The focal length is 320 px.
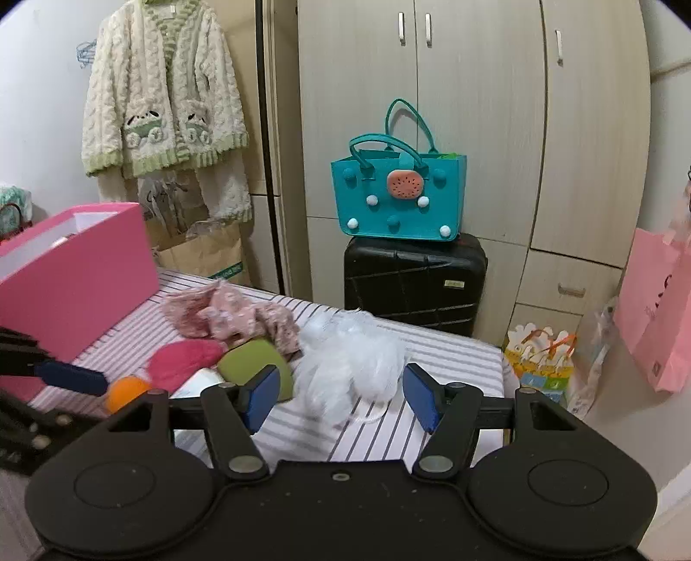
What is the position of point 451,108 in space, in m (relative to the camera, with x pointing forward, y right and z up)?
(0.703, 0.296, 0.508)

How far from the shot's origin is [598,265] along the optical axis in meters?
0.731

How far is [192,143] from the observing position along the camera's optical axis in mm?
879

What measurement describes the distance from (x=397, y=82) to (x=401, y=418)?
853mm

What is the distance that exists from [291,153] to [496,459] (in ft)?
4.060

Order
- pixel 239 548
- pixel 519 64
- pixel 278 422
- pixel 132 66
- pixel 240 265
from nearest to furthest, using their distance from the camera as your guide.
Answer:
pixel 239 548
pixel 278 422
pixel 519 64
pixel 132 66
pixel 240 265

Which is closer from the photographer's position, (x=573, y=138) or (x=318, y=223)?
(x=573, y=138)

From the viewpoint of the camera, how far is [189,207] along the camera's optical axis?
1.312 meters

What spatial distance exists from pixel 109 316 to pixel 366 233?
2.071 feet

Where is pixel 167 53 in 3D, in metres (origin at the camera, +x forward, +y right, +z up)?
(0.680, -0.543, 0.780)

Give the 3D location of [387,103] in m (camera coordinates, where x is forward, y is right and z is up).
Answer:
(0.758, 0.131, 0.540)

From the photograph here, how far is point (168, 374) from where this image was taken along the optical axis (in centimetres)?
18.4

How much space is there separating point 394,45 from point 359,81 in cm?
15.2

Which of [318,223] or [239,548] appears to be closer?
[239,548]

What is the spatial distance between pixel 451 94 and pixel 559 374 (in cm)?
87.3

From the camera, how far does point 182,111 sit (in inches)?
31.82

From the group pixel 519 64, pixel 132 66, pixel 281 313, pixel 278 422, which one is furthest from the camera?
pixel 132 66

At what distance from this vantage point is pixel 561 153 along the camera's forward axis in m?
0.639

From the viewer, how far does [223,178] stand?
3.594ft

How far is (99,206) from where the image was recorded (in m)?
0.325

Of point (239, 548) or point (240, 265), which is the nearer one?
point (239, 548)

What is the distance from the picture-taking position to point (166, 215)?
1.355 m

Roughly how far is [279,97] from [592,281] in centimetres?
122.0
